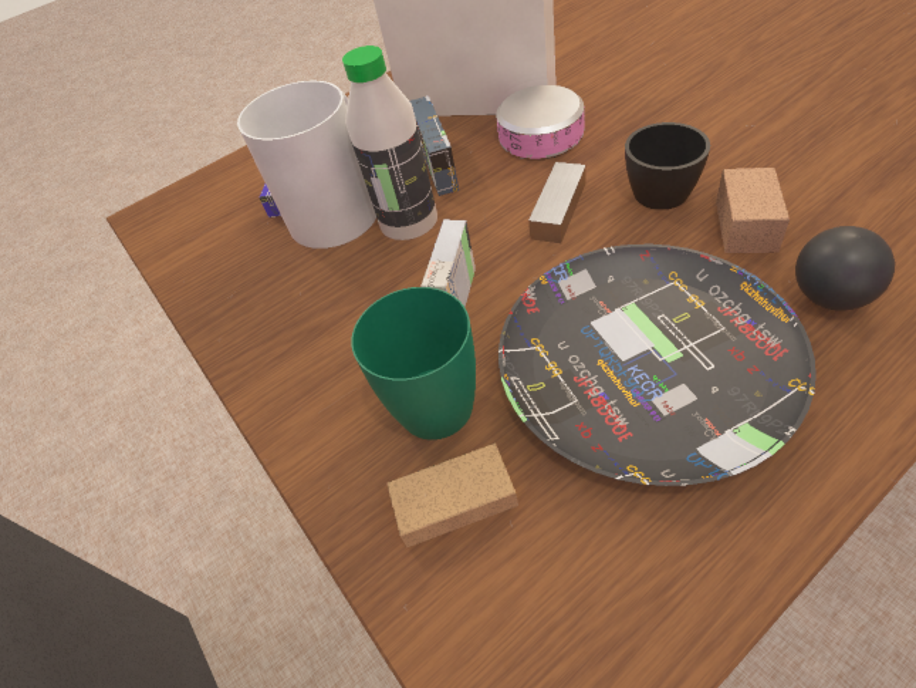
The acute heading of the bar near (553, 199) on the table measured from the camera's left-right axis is 68°.
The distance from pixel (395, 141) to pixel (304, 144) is 7.2 cm.
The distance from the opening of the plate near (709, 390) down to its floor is 1.4 cm.
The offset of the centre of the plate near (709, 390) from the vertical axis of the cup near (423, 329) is 14.8 cm.
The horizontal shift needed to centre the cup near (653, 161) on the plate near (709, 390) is 18.7 cm.
